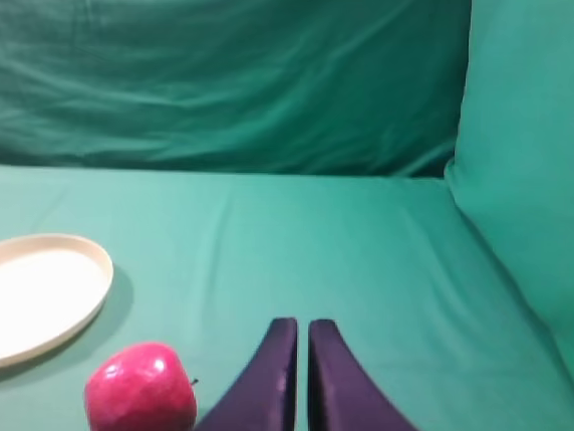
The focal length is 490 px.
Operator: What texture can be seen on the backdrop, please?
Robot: Soft creases and folds
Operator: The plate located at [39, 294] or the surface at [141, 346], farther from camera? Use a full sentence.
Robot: Out of the plate located at [39, 294] and the surface at [141, 346], the one further from the camera is the plate located at [39, 294].
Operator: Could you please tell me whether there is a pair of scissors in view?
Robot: No, there isn't.
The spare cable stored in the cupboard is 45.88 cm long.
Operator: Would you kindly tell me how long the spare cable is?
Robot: 45.88 cm
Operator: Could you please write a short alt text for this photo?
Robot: A red apple and a pale plate sit on a green cloth-covered surface in front of a gripper.
